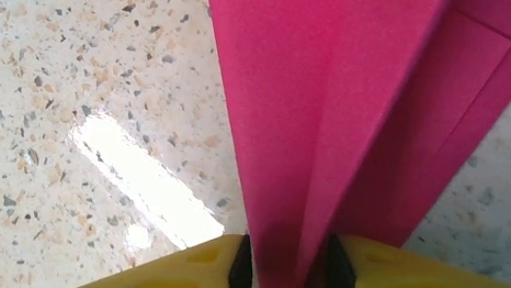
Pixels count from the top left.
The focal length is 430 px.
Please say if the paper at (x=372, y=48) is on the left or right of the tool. right
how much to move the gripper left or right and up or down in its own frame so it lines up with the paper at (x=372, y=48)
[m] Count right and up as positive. (0.016, 0.043)
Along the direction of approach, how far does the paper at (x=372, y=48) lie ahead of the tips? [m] 0.012
